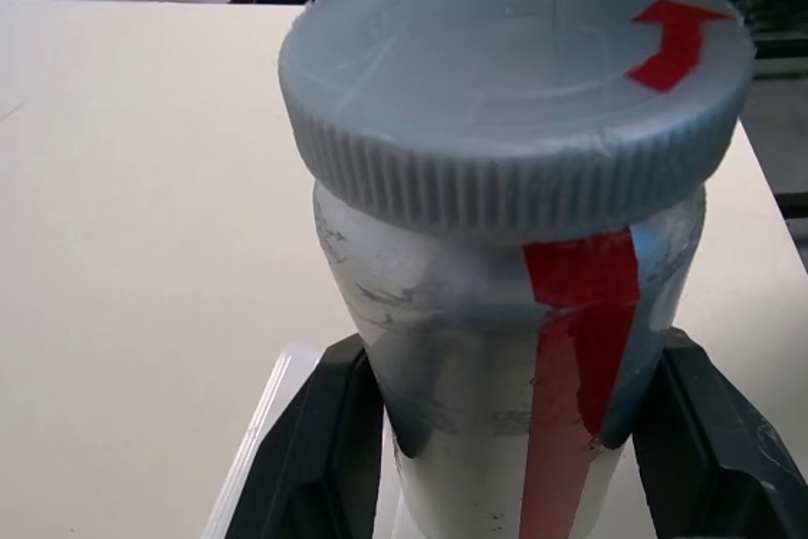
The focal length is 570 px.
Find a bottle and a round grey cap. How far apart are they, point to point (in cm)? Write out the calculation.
Bottle: pixel (512, 137), depth ≈ 5.6 cm
Round grey cap: pixel (478, 105), depth ≈ 6.0 cm
Offset in the image plane ≈ 0.6 cm
Depth offset = 6.0 − 5.6 = 0.4 cm
Straight-line distance = √(offset in the image plane² + depth offset²) = √(0.6² + 0.4²) = 0.7 cm
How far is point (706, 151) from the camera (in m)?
0.06
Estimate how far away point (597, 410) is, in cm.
9.1
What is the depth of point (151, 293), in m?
0.28
